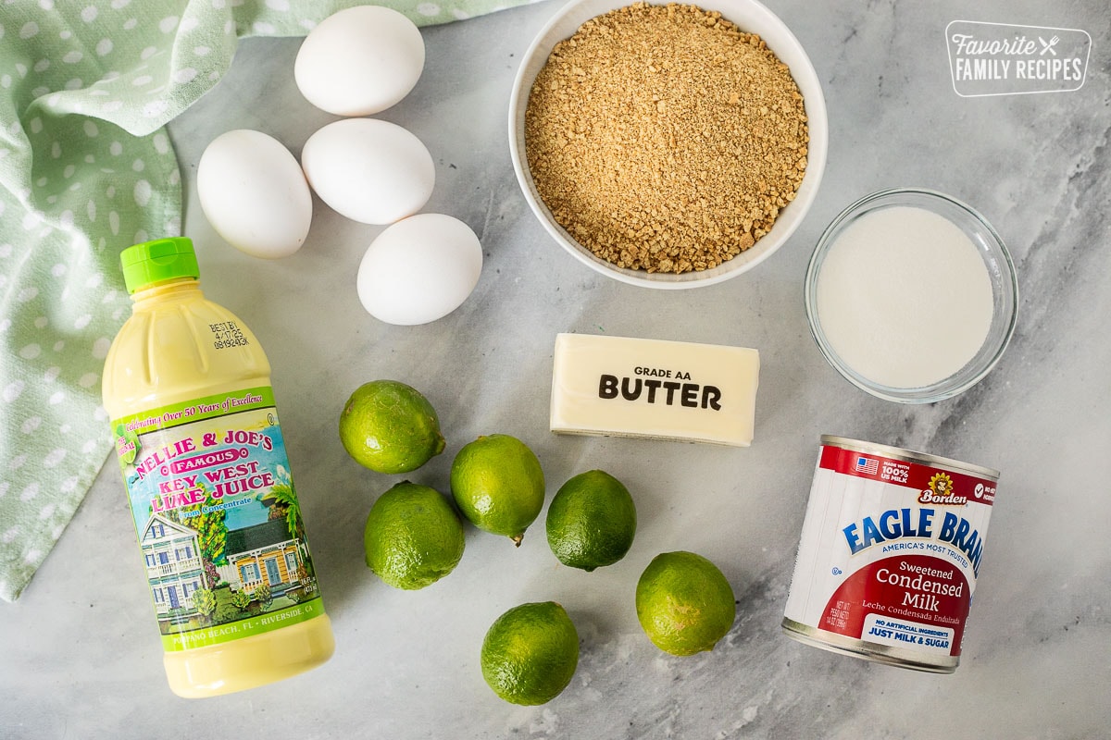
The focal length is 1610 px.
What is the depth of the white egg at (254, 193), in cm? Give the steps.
Edge pixels: (255, 130), (256, 257)
True span ≈ 5.3 cm
Apparent span = sqrt((256 - 255)^2 + (257 - 130)^2) = 127 px
Depth = focal length * true span / apparent span = 1610 * 5.3 / 127 = 67.2 cm
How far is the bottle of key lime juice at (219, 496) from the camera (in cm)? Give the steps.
Edge pixels: (153, 240), (257, 687)
True span ≈ 18.7 cm
Apparent span = sqrt((257 - 153)^2 + (687 - 240)^2) = 459 px
Depth = focal length * true span / apparent span = 1610 * 18.7 / 459 = 65.6 cm
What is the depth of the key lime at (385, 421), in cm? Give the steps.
Edge pixels: (339, 437), (444, 437)
True span ≈ 4.4 cm
Apparent span = 444 - 339 = 105 px
Depth = focal length * true span / apparent span = 1610 * 4.4 / 105 = 67.5 cm
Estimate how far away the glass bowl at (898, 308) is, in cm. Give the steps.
Edge pixels: (911, 188), (911, 403)
True span ≈ 9.5 cm
Apparent span = 403 - 188 = 215 px
Depth = focal length * true span / apparent span = 1610 * 9.5 / 215 = 71.1 cm
